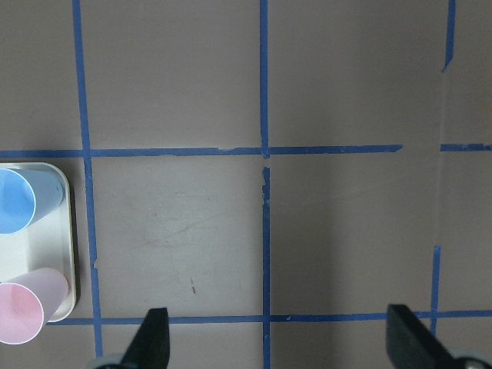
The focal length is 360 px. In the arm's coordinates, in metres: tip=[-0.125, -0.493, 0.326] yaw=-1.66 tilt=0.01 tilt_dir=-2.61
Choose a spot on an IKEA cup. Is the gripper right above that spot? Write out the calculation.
IKEA cup: pixel (23, 207)
Spot straight below the gripper: (255, 199)
Gap right in the picture ≈ -0.298 m
Gap up in the picture ≈ -0.001 m
Picture right, in the arm's axes = (cos(yaw), sin(yaw)) = (cos(-1.66), sin(-1.66)) = (-0.089, -0.996)
Picture up, in the arm's axes = (-sin(yaw), cos(yaw)) = (0.996, -0.089)
Move = gap right · picture right + gap up · picture up = -0.298 · (-0.089, -0.996) + (-0.001) · (0.996, -0.089) = (0.026, 0.297) m
Target = tip + move = (-0.125, -0.493) + (0.026, 0.297) = (-0.099, -0.196) m
Distance to move = √(0.026² + 0.297²) = 0.298 m
Lined up (within 0.02 m)? 0.298 ≥ 0.02, so no
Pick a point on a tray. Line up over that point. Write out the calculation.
Tray: pixel (43, 245)
Spot straight below the gripper: (255, 199)
Gap right in the picture ≈ -0.295 m
Gap up in the picture ≈ -0.060 m
Picture right, in the arm's axes = (cos(yaw), sin(yaw)) = (cos(-1.66), sin(-1.66)) = (-0.089, -0.996)
Picture up, in the arm's axes = (-sin(yaw), cos(yaw)) = (0.996, -0.089)
Move = gap right · picture right + gap up · picture up = -0.295 · (-0.089, -0.996) + (-0.060) · (0.996, -0.089) = (-0.034, 0.299) m
Target = tip + move = (-0.125, -0.493) + (-0.034, 0.299) = (-0.159, -0.194) m
Distance to move = √((-0.034)² + 0.299²) = 0.301 m
Lined up before moving (within 0.02 m)? 0.301 ≥ 0.02, so no
